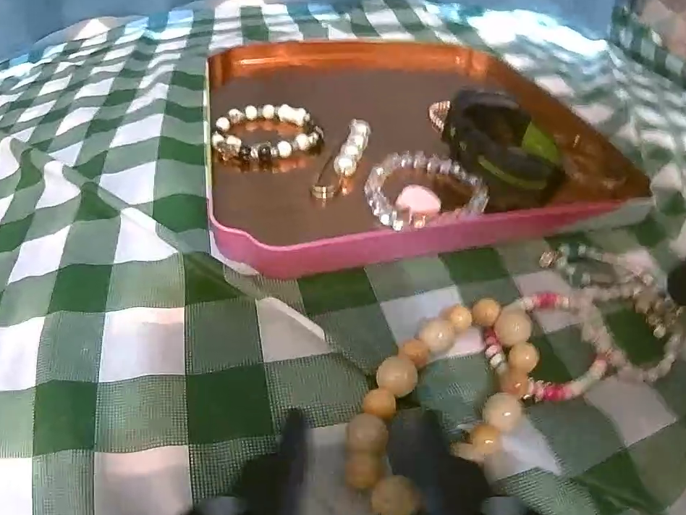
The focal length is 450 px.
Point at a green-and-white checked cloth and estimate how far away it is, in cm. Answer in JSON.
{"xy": [21, 349], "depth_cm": 13.5}
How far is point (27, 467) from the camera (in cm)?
10.9
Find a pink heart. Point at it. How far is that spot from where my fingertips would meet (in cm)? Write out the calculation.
Where the fingertips would meet: pixel (357, 420), depth ~ 13.1 cm
Pink heart: pixel (415, 198), depth ~ 20.3 cm
Ahead = object depth - fingertip depth = 20.3 - 13.1 = 7.2 cm
Right of the fingertips ~ 2.7 cm
Down from the fingertips ~ -8.4 cm
Straight-line distance = sqrt(ahead**2 + right**2 + down**2) = sqrt(7.2**2 + 2.7**2 + (-8.4)**2) = 11.4 cm
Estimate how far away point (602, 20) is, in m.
0.470
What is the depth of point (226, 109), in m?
0.272
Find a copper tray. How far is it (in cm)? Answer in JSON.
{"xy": [266, 218], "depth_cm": 19.7}
